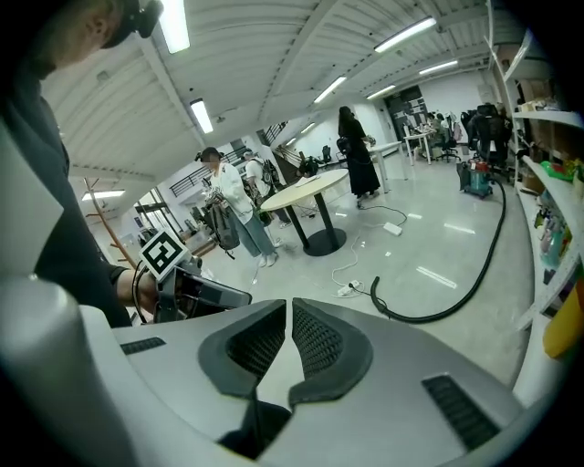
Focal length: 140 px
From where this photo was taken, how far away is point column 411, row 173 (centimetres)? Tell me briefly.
The camera sees point column 411, row 173 at a depth of 237.4 centimetres.
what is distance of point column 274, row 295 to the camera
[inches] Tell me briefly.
Along the camera's viewing axis, point column 274, row 295 is 51.4 inches out.
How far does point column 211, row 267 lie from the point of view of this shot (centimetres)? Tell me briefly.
From the lens, point column 211, row 267 is about 258.1 centimetres away.
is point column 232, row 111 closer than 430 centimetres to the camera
Yes
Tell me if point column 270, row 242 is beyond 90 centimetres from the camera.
Yes
